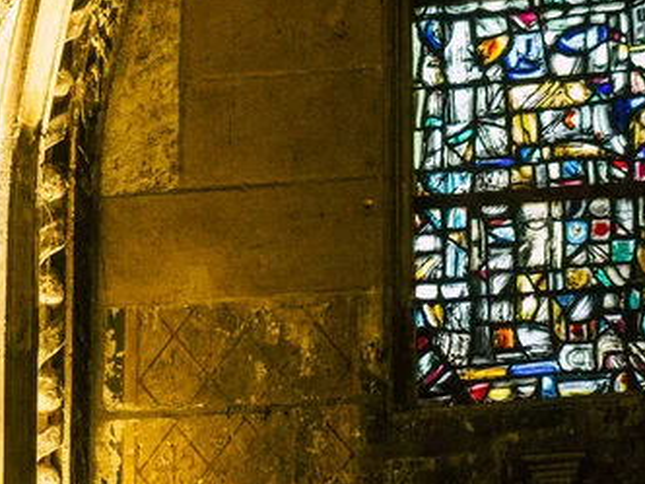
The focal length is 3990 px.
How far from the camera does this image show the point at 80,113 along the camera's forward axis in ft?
53.3

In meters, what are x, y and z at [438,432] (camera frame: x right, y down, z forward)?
(0.46, 0.76, 15.98)

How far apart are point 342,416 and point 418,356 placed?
449 millimetres

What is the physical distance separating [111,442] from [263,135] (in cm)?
145

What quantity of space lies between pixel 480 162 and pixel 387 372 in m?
1.06

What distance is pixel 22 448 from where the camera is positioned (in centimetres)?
1520

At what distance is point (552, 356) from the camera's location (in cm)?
1619

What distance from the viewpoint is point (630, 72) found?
1664 cm

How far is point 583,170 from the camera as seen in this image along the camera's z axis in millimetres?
16524

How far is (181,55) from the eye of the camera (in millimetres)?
16811

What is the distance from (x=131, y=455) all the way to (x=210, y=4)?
6.67ft

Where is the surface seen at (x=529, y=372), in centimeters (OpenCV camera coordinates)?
(84, 53, 1618)

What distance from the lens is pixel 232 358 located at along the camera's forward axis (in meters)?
16.2

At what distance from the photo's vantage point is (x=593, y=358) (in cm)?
1615

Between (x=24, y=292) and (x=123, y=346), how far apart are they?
1031mm

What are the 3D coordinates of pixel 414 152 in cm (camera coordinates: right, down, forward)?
(38, -37, 1663)

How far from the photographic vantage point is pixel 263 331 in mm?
16248

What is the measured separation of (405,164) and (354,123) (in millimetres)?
270
